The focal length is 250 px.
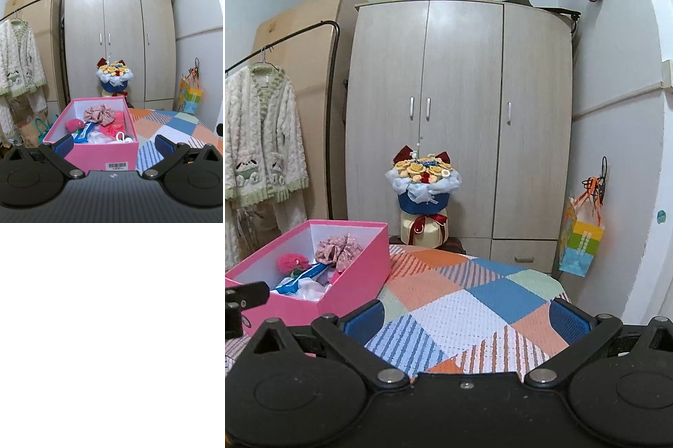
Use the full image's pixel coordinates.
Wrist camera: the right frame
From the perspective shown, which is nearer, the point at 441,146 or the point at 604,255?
the point at 604,255

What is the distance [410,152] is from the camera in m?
0.980

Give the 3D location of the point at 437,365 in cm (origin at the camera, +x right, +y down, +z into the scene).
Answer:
(-1.8, 18.7, 30.5)

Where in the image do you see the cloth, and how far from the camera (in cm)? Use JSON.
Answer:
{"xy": [463, 303], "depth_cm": 44.3}

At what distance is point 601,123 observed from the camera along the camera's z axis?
0.829 metres

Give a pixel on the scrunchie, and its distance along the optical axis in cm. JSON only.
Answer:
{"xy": [338, 252], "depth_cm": 46.6}

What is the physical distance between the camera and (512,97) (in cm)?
103.6

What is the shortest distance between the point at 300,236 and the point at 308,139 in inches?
36.88

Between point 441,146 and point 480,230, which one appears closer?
point 441,146

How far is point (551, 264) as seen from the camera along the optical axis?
4.199ft

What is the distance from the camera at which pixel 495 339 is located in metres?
0.355

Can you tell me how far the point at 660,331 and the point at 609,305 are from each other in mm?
793

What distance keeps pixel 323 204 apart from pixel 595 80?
1470mm

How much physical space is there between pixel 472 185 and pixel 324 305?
0.965 m

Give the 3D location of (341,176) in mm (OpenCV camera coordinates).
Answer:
(-627, -280, 1385)

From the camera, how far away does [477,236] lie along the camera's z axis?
4.026 ft

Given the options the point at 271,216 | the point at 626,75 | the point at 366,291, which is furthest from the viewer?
the point at 271,216

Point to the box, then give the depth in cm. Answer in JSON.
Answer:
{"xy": [353, 276], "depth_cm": 34.6}

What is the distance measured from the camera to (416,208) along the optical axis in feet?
3.056

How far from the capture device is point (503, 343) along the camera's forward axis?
13.61 inches
